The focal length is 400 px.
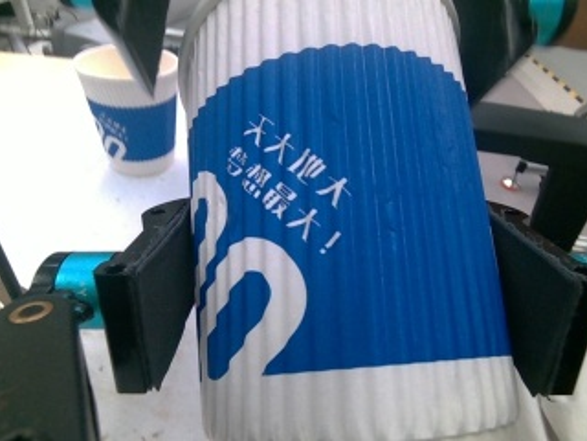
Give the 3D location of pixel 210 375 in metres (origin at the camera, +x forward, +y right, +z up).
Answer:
(0.077, -0.016, -0.030)

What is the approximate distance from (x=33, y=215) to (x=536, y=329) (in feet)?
1.096

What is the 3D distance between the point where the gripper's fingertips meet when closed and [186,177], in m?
0.269

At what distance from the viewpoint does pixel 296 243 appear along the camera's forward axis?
7.3 centimetres

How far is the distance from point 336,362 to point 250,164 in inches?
1.58

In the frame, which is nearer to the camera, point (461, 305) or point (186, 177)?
point (461, 305)

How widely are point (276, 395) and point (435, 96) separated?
6.6 cm

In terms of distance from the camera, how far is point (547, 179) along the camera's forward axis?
15.69 inches

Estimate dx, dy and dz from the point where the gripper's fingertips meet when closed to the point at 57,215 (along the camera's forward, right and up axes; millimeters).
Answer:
(190, -190, 11)

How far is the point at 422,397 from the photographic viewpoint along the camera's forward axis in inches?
2.61

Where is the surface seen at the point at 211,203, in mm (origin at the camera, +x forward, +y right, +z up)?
(82, -17, 4)

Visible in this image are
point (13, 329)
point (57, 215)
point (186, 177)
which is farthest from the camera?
point (186, 177)

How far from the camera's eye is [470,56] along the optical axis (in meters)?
0.111

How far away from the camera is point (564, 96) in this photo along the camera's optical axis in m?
2.458

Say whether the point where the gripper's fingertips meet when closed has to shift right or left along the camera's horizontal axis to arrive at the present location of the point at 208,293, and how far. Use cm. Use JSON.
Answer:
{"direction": "left", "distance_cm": 2.7}

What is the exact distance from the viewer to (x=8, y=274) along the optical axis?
203 mm

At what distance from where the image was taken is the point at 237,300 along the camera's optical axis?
75 millimetres

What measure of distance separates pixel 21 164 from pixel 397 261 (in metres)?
0.384

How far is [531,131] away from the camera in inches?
14.49

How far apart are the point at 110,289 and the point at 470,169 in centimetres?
7.4

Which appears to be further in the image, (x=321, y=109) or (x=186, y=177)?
(x=186, y=177)

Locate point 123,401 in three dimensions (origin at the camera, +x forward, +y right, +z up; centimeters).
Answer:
(20.5, -8.8, -9.3)

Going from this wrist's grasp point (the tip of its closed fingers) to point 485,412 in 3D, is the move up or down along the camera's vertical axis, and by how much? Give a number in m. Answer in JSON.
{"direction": "down", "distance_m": 0.026}

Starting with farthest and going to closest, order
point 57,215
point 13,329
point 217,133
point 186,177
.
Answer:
point 186,177 → point 57,215 → point 217,133 → point 13,329

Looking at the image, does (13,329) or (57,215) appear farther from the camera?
(57,215)

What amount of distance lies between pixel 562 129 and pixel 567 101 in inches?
100.77

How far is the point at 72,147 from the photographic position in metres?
0.377
